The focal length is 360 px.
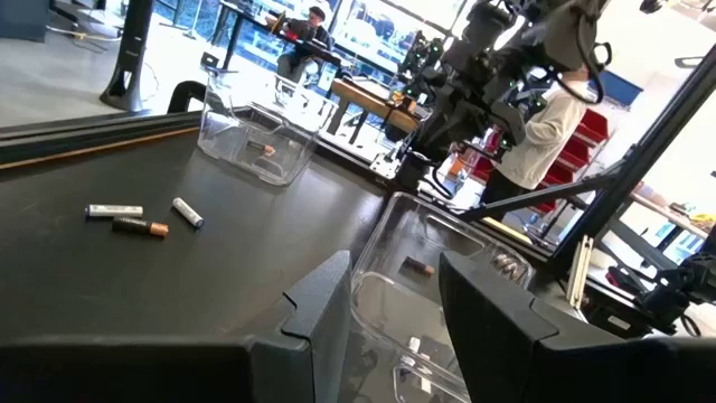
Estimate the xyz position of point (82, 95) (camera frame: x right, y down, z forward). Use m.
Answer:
(-1.533, -0.595, 1.965)

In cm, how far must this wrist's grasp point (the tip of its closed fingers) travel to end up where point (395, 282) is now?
32.7

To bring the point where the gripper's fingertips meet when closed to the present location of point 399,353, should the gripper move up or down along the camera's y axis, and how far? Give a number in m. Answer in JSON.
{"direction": "down", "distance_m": 0.107}

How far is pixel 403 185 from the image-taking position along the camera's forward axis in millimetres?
753

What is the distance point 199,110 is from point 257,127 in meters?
0.164

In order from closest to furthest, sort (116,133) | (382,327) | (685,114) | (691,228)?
(382,327), (116,133), (685,114), (691,228)

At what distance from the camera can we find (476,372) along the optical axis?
7.9cm

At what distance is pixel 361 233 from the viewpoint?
0.502m

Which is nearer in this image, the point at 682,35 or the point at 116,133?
the point at 116,133

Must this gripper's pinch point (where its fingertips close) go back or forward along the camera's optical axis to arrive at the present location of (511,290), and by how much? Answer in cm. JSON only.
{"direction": "back", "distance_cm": 3.3}

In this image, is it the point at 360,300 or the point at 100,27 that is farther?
the point at 100,27

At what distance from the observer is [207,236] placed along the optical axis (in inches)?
13.96

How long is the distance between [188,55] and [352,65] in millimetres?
1466

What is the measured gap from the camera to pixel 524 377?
6.0cm

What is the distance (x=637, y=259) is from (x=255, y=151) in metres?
2.694

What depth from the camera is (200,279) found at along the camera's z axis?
304mm

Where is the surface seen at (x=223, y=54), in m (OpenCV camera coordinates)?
(-1.330, -1.440, 3.459)

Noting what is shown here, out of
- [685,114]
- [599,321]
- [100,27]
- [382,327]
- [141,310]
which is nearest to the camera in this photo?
[141,310]

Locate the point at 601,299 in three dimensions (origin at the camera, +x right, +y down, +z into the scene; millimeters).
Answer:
(439, 174, 657)

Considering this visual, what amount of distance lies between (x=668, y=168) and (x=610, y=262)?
2.382 feet

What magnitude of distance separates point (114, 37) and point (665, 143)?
11.633 feet

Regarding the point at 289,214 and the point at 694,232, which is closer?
the point at 289,214

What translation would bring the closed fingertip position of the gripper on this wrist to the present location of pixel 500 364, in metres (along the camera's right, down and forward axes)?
(0.016, 0.011, -0.042)

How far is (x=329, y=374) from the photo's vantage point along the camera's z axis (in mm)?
76

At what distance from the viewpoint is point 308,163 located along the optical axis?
655 mm

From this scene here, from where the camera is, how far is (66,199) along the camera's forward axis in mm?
317

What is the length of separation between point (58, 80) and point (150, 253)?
238.4 centimetres
